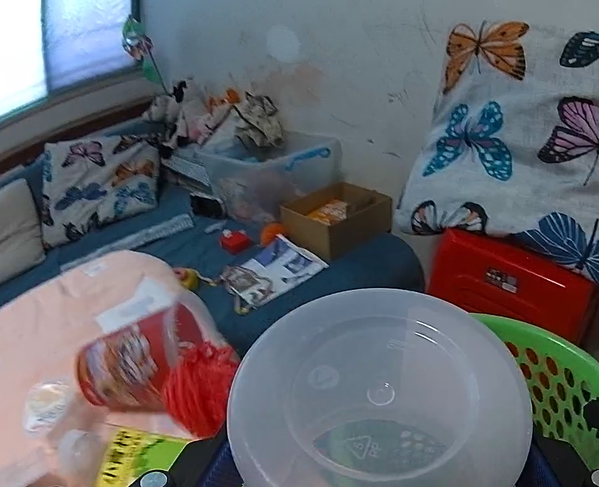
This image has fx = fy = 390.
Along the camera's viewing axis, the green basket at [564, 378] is 298 millimeters out.
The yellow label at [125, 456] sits 203 millimeters from the camera.
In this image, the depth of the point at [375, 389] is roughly 84 millimeters.
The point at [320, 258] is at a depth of 1052 millimeters.
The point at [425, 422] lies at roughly 75 millimeters from the camera.
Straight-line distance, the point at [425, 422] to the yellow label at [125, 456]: 214 millimeters.
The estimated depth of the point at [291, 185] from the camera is 1155 millimeters.
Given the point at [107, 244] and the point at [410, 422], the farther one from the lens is the point at [107, 244].
